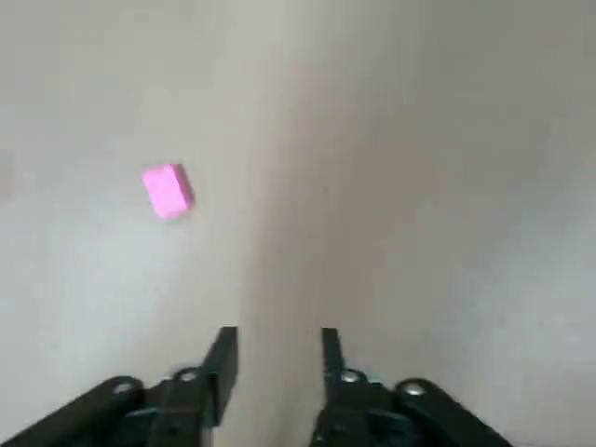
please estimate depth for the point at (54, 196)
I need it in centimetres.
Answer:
Measured from the camera, the point at (54, 196) is 27.0 centimeters away.
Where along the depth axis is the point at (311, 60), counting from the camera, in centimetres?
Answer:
The range from the camera to the point at (311, 60) is 26.2 centimeters.
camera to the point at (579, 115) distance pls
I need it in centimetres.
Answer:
Looking through the camera, the point at (579, 115) is about 27.1 centimeters away.
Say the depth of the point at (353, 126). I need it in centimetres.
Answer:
The point at (353, 126) has a depth from the camera of 26.9 centimeters.
